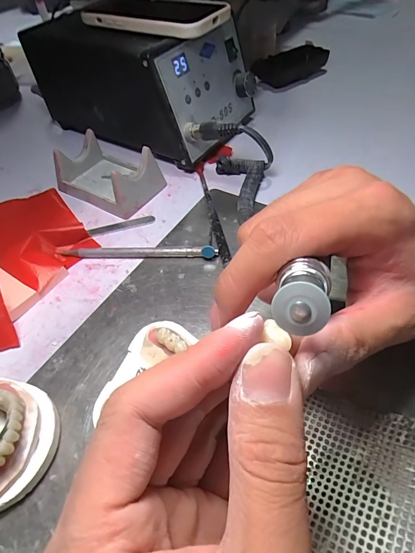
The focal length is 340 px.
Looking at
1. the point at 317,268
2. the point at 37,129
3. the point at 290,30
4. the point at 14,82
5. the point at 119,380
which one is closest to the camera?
the point at 317,268

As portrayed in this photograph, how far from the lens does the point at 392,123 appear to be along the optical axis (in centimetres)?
75.1

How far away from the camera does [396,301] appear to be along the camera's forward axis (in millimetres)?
131

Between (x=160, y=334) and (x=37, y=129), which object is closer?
(x=160, y=334)

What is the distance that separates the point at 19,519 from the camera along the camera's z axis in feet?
0.589

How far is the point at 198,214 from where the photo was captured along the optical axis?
0.322 m

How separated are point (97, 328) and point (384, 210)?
0.666ft

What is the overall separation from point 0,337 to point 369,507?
9.66 inches

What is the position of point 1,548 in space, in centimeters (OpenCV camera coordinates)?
(-10.4, 13.8, 17.3)

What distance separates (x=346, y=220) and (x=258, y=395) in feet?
0.221

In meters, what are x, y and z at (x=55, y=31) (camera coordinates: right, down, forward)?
(-0.156, -0.252, 0.350)

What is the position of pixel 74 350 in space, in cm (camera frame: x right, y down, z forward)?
(-9.4, 5.2, 24.1)

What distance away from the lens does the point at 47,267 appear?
0.281 m

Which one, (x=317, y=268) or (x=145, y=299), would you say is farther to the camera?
(x=145, y=299)

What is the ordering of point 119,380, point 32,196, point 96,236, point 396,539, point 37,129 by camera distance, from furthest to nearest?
point 37,129
point 32,196
point 96,236
point 119,380
point 396,539

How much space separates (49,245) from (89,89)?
0.631 feet

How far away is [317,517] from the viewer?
16.0 centimetres

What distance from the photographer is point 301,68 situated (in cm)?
51.5

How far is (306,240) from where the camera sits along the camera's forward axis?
118 mm

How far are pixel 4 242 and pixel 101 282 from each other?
0.113m

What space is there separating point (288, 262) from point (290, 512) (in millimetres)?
73

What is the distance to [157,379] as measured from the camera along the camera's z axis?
0.308 feet
